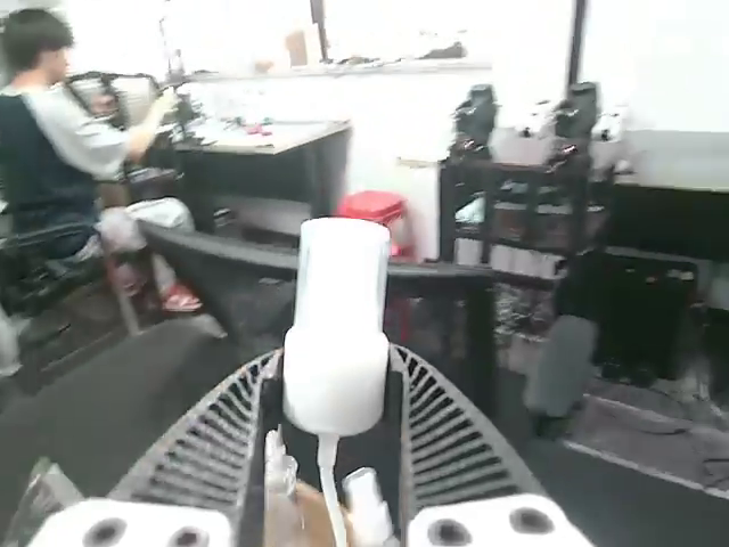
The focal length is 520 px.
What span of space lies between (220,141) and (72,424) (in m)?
1.648

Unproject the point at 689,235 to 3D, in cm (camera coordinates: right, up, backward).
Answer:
(84.7, 9.0, -132.3)

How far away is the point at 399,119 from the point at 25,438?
1752mm

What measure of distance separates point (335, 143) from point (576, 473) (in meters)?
1.954

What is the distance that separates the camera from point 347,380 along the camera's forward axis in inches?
4.74

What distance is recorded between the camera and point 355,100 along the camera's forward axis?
2.116 metres

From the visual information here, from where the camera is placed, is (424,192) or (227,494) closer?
(227,494)

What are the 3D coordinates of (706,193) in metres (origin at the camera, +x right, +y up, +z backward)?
(0.849, 0.188, -1.260)

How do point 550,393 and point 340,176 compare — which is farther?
point 340,176

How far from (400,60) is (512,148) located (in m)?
0.908

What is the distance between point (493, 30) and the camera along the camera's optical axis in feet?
5.714

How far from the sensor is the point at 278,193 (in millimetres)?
2362

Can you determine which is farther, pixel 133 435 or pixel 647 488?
pixel 133 435

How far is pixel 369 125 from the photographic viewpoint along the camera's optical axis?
2127 millimetres

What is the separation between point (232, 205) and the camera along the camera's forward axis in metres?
2.527

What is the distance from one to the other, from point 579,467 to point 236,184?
7.268 feet

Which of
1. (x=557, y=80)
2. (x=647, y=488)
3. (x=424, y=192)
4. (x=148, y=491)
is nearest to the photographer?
(x=148, y=491)

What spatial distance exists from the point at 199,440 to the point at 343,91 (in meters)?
2.178

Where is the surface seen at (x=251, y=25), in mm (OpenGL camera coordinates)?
(-471, 1080, -2286)

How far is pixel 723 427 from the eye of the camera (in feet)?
4.173

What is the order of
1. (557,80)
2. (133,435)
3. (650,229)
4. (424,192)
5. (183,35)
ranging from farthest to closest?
(183,35) → (424,192) → (557,80) → (650,229) → (133,435)

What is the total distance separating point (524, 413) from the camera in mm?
532

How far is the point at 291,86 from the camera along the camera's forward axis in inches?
88.67
